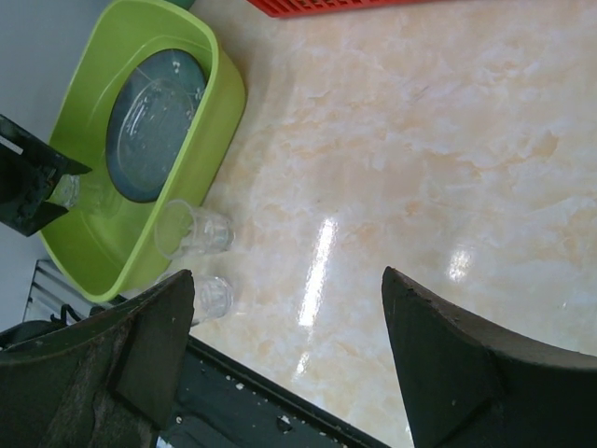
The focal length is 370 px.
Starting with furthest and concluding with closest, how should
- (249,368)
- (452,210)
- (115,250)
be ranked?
(115,250) → (249,368) → (452,210)

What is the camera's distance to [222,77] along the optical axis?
377 millimetres

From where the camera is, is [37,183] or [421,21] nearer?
[421,21]

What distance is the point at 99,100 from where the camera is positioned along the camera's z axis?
0.544 meters

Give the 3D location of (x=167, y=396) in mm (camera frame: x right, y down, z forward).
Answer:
(-42, 54, 115)

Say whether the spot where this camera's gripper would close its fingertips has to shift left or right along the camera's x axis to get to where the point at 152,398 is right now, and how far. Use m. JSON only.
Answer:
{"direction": "left", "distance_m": 0.038}

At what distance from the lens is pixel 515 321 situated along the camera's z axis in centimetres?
27.9

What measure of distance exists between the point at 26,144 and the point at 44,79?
263 mm

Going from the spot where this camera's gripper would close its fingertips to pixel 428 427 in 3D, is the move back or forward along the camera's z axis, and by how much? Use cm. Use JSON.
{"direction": "back", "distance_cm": 5.1}

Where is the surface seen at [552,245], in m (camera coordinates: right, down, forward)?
(0.191, 0.014, 0.272)

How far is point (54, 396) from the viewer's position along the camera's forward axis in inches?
2.39

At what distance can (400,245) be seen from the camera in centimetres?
33.1

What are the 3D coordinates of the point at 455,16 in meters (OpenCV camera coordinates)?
(0.142, -0.190, 0.326)

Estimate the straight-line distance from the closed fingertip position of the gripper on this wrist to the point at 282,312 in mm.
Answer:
251

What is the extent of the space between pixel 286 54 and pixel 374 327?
31.5cm

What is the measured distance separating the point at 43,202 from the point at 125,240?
12.5cm

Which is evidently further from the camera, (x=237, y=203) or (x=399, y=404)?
(x=237, y=203)

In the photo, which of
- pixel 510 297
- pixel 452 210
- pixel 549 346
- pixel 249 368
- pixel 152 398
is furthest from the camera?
pixel 249 368

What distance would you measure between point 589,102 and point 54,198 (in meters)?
0.583

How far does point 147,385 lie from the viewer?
0.100 m

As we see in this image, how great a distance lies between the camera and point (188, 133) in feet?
1.225

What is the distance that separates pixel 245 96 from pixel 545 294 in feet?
1.213

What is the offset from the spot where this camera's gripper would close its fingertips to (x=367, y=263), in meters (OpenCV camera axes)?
(0.069, 0.014, 0.196)

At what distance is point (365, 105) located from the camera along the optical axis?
1.192 ft

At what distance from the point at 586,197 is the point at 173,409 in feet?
1.553

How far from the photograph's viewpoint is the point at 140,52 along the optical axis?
536 mm
